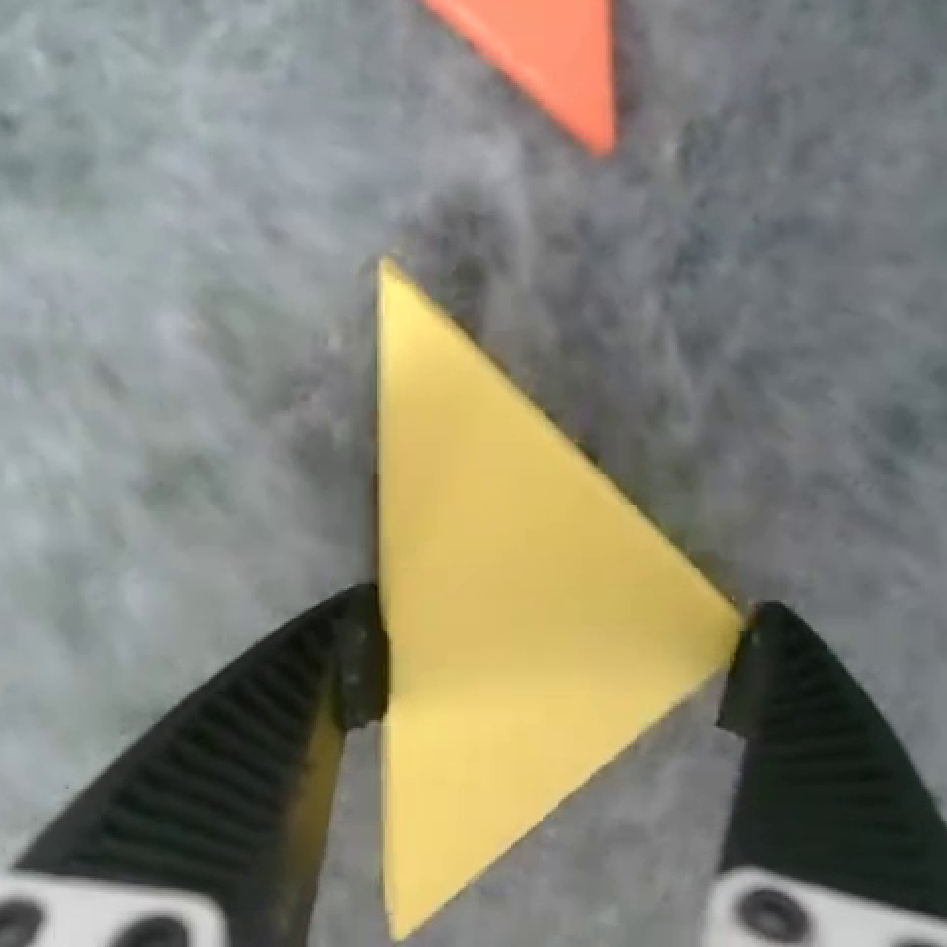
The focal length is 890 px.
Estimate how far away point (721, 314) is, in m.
0.107
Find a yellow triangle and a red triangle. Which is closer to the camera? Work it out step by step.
Yellow triangle: at (551, 626), depth ≈ 11.4 cm
Red triangle: at (551, 44), depth ≈ 9.1 cm
Depths: 9.1 < 11.4
Closer: red triangle
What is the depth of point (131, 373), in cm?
11.1
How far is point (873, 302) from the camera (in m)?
0.106
